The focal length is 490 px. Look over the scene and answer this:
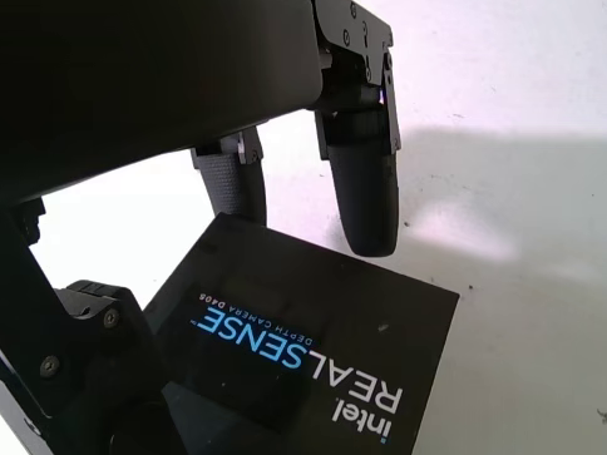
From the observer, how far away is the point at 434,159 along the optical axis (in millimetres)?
247

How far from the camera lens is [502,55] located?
0.272m

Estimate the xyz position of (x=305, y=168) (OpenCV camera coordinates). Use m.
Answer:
(0.001, -0.029, 0.240)

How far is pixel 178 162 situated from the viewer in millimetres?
233

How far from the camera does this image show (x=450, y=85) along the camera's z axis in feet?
0.859

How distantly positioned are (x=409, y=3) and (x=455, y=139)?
0.090m

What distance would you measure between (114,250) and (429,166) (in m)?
0.155

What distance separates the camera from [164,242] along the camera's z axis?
0.218 meters

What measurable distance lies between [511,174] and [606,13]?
13.0 cm

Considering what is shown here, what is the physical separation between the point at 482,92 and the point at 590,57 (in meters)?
0.071

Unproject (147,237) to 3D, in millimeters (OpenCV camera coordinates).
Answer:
(-70, 4, 218)

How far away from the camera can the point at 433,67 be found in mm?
265

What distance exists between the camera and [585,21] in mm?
285

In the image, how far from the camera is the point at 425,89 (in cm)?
26.0

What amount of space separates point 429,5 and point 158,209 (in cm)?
19.0

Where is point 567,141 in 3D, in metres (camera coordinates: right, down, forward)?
(0.135, -0.045, 0.256)

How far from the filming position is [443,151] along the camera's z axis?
24.9 centimetres
